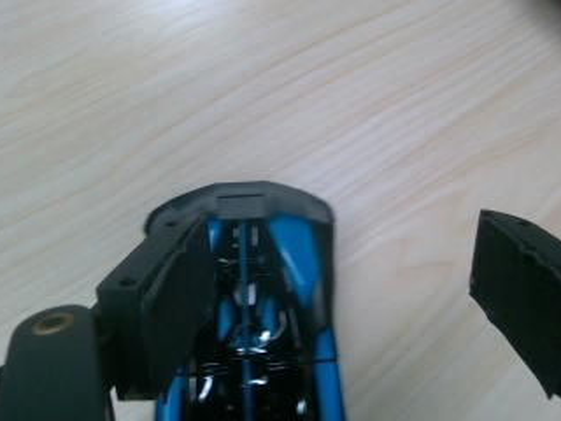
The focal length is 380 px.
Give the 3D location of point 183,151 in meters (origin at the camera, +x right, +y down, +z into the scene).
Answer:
(-0.046, -0.028, 0.184)

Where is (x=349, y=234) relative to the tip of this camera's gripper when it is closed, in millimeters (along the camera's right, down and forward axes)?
(15, 3, 61)

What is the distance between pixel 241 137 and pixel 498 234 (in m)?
0.136

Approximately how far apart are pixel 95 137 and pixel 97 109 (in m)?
0.016

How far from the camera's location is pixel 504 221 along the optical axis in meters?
0.077

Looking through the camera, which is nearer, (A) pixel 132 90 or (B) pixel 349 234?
(B) pixel 349 234

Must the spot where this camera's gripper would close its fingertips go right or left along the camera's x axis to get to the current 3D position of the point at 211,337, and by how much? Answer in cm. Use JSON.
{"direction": "left", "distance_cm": 3.9}

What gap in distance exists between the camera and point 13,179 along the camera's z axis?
0.579 ft

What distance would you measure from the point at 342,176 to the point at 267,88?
0.061 meters

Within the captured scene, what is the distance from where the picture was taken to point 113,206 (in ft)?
0.571

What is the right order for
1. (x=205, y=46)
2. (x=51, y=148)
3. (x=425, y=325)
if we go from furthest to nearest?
(x=205, y=46) → (x=51, y=148) → (x=425, y=325)

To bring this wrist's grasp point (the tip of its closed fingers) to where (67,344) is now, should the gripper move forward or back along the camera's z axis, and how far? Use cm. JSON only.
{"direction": "back", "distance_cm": 5.8}

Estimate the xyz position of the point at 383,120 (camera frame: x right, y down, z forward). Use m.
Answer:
(0.054, -0.047, 0.195)

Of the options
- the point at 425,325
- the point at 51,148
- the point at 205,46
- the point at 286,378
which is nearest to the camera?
the point at 286,378

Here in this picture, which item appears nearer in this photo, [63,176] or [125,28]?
[63,176]

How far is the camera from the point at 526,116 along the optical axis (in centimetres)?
20.0

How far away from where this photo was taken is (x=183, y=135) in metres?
0.187

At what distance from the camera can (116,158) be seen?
0.182 meters

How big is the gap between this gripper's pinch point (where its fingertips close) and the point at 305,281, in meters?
0.022

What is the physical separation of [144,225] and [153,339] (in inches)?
4.49

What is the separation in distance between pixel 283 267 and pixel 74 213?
4.09 inches

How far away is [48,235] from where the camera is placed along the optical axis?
0.169m

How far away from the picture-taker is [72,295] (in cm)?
16.1

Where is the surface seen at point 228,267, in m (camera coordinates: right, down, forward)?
(-0.017, 0.019, 0.127)

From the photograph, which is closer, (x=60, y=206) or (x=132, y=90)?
(x=60, y=206)

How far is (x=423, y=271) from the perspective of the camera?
0.553ft

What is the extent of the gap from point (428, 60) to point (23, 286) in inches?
8.92
